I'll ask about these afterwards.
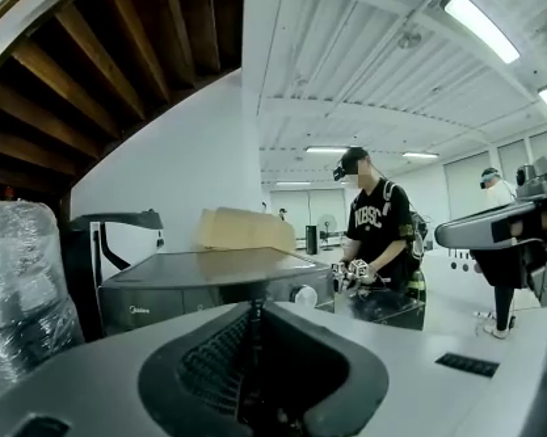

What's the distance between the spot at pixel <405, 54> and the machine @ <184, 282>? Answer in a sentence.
It's about 2.68 metres.
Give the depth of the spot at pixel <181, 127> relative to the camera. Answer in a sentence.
It's 1.52 metres away.
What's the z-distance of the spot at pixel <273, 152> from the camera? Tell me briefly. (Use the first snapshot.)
4.28 metres.
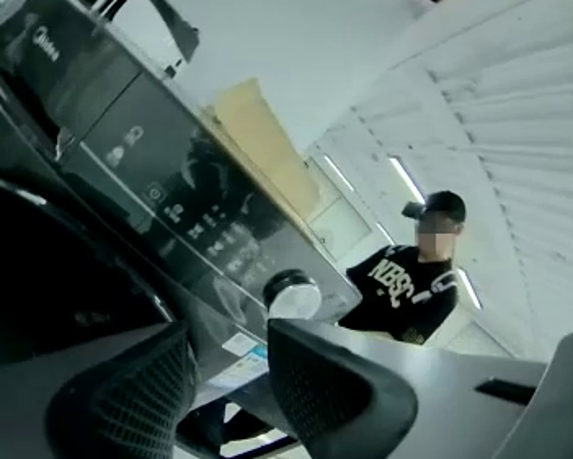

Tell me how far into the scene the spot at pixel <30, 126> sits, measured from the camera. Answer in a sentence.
Its depth is about 0.14 metres.
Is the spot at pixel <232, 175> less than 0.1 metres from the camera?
No
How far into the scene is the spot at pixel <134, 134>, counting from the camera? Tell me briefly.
Estimated at 0.18 metres.
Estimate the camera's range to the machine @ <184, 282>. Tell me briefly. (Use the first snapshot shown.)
0.41 metres, roughly.
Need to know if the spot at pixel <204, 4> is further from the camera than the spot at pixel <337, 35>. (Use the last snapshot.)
No
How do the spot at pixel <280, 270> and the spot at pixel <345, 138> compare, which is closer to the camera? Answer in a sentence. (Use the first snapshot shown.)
Pretty sure it's the spot at pixel <280, 270>.
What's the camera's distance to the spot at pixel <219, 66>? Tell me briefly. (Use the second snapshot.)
Estimated at 1.17 metres.
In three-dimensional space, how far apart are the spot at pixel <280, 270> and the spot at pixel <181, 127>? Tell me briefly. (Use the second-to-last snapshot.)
~1.59 metres
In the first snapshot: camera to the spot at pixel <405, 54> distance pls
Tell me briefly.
Approximately 1.50 metres.
